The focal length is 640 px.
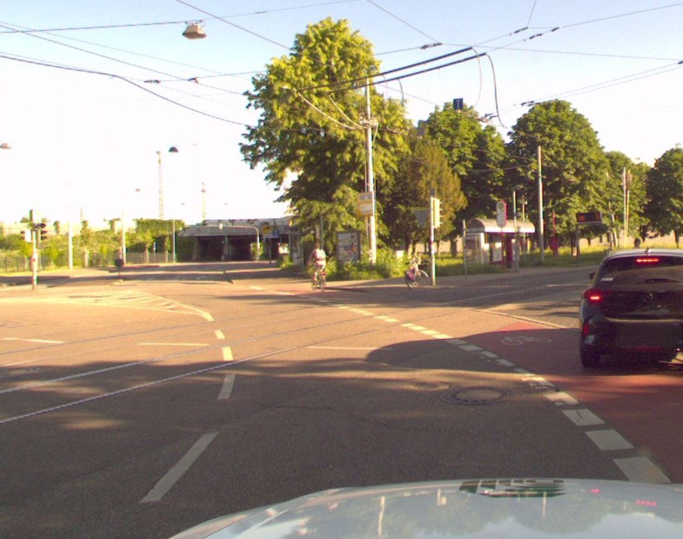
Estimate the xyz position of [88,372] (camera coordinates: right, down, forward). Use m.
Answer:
(-3.21, 1.35, 9.83)

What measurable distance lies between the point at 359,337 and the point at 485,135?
147 feet

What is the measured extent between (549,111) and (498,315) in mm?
39735

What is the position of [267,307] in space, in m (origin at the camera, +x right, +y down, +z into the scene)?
(-1.78, 0.99, 18.63)

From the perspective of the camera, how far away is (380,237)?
42.0 m

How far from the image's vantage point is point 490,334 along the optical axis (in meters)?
10.8

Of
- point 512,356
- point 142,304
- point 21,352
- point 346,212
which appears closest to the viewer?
point 512,356

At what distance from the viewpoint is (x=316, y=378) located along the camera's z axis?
26.3ft

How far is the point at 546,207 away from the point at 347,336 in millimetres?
41792

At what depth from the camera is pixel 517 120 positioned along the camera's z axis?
5172 centimetres

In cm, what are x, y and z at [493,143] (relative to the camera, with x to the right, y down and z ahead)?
(1460, -1187, 5863)

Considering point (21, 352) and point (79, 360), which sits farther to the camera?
point (21, 352)

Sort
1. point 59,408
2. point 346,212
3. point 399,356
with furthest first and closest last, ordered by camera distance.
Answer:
point 346,212 > point 399,356 > point 59,408

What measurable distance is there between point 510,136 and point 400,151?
14.6 meters

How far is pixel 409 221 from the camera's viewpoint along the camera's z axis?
42665mm

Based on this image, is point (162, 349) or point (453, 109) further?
point (453, 109)

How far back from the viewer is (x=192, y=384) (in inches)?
324

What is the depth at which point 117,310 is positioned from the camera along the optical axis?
19.9 m

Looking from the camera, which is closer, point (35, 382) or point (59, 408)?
point (59, 408)

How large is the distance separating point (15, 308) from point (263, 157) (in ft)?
73.7

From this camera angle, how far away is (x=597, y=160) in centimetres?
4712

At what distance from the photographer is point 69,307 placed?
20983 millimetres

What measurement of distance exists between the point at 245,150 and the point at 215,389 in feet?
114
